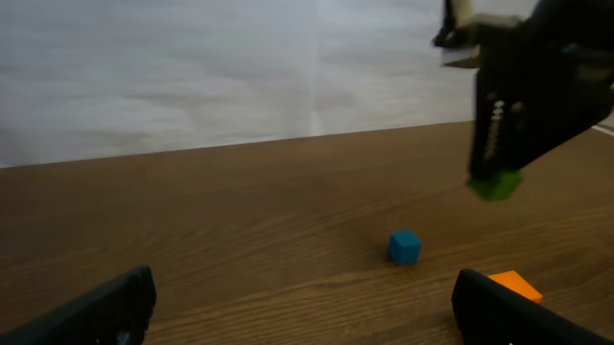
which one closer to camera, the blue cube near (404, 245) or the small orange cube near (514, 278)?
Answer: the small orange cube
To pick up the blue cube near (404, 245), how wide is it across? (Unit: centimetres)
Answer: about 3.5 cm
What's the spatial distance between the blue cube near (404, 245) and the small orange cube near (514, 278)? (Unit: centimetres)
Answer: about 11.1 cm
